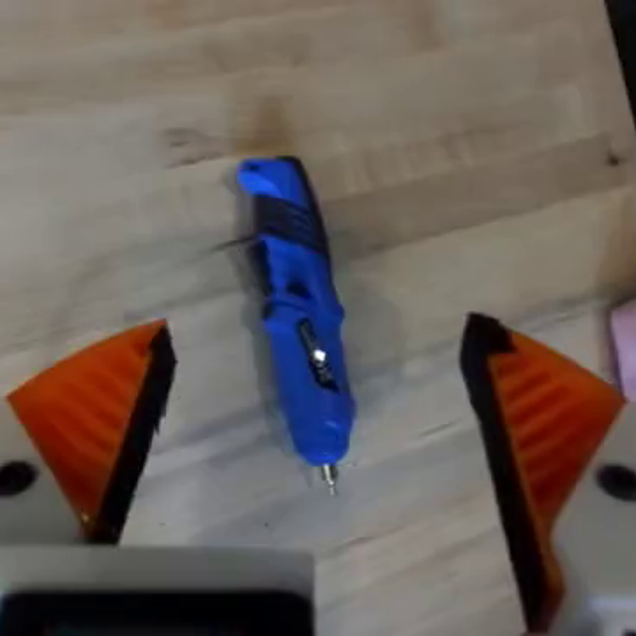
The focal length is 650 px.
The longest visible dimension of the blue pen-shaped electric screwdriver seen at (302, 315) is 22.3 centimeters.
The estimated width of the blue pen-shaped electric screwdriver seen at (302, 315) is 5.1 centimeters.
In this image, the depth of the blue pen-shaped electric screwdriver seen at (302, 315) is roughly 41.2 centimeters.
